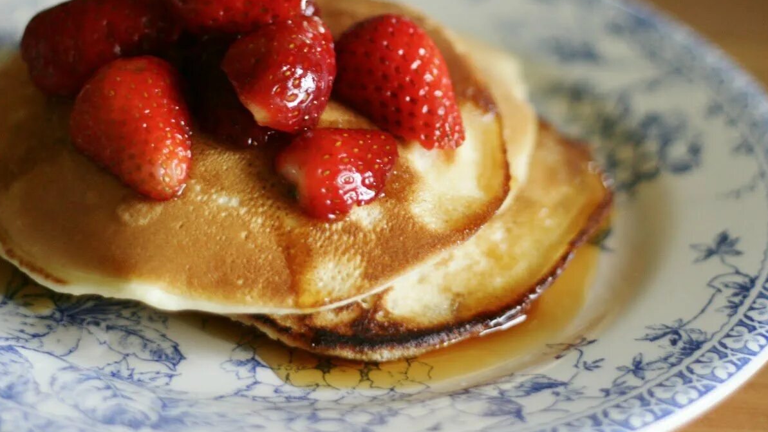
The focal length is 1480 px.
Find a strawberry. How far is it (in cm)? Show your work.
Pixel: (95, 35)
Edges: (25, 62), (167, 8)
Apparent span = √((167 − 25)² + (62 − 8)²) = 152 px
Real span ≈ 3.1 cm
Distance from the camera = focal length × real span ÷ apparent span = 1480 × 3.1 ÷ 152 = 30.2 cm
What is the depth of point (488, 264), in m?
0.307
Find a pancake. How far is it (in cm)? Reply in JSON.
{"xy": [219, 202], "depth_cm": 28.8}
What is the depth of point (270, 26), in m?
0.294
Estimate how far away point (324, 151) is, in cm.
28.4
